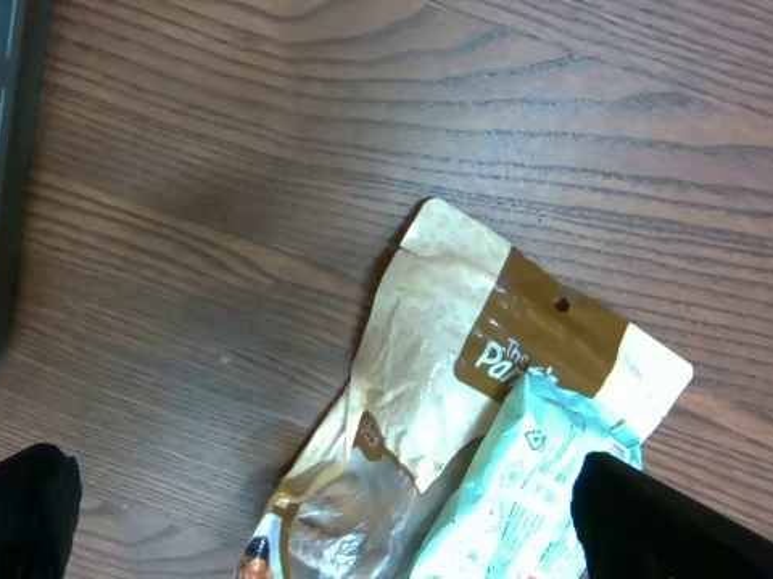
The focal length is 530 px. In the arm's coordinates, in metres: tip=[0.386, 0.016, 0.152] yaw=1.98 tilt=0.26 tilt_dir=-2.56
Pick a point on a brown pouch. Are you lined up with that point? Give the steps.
Brown pouch: at (475, 319)
Where the gripper would land: (332, 296)
Gap right in the picture ≈ 0.061 m
Gap up in the picture ≈ -0.002 m
Picture right, in the arm's axes = (cos(yaw), sin(yaw)) = (cos(1.98), sin(1.98)) = (-0.398, 0.917)
Picture up, in the arm's axes = (-sin(yaw), cos(yaw)) = (-0.917, -0.398)
Move = gap right × picture right + gap up × picture up = 0.061 × (-0.398, 0.917) + (-0.002) × (-0.917, -0.398) = (-0.022, 0.057) m
Goal = tip + move = (0.386, 0.016) + (-0.022, 0.057) = (0.364, 0.073) m
Length of the move = √((-0.022)² + 0.057²) = 0.061 m
Lined up (within 0.02 m)? 0.061 ≥ 0.02, so no
